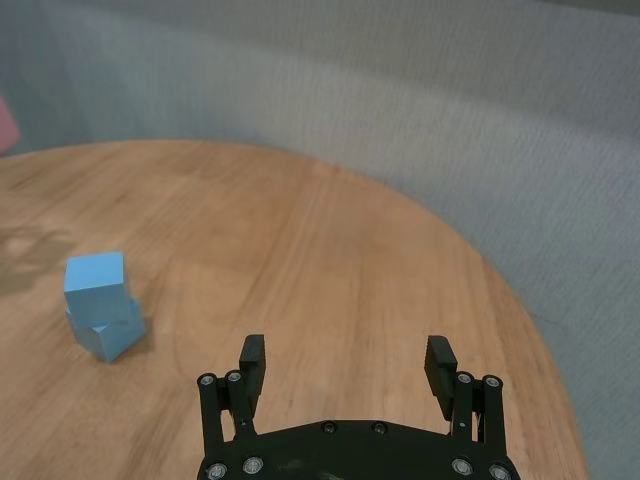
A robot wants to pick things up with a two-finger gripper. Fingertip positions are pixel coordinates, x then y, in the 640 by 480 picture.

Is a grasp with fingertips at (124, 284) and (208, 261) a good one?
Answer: No

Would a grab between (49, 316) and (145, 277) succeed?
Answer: Yes

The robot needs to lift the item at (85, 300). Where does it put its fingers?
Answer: [[52, 324], [152, 293]]

